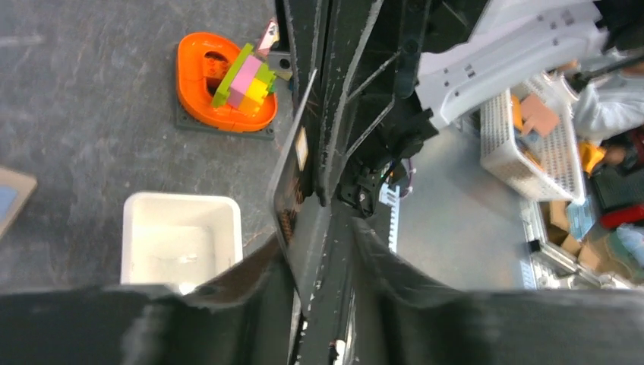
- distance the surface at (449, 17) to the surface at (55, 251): 36.7 cm
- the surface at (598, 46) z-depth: 34.5 cm
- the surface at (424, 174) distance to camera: 62.5 cm
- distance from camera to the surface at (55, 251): 28.3 cm
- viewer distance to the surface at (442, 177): 65.4 cm
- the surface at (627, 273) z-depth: 207.2 cm
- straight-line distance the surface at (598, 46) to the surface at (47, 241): 56.9 cm
